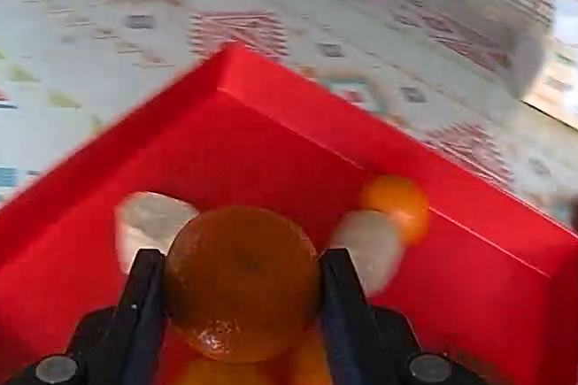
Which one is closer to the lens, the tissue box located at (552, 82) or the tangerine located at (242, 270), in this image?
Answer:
The tangerine.
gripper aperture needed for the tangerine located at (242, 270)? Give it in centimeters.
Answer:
3.2 cm.
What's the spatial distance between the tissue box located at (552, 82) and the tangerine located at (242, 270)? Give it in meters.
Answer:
0.414 m.
